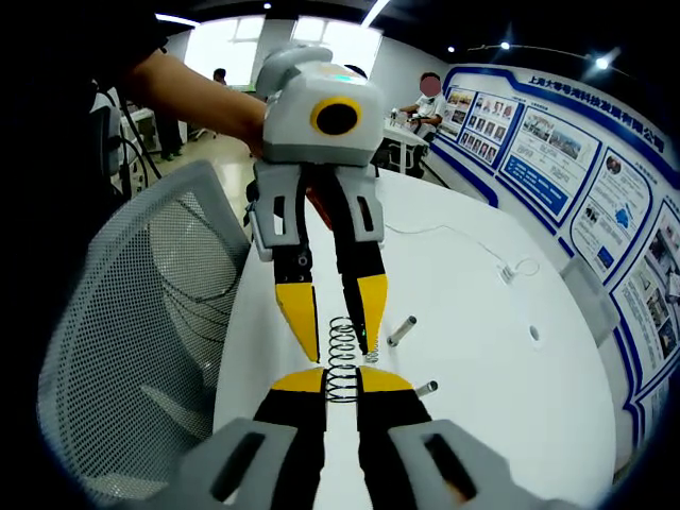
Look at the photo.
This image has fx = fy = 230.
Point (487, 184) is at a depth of 2.463 m.
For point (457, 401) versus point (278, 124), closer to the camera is point (278, 124).
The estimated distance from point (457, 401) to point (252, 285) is 0.327 m.
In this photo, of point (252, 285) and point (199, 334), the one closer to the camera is point (199, 334).
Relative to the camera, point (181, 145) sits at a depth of 2.482 m.
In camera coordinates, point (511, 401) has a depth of 0.235 m.
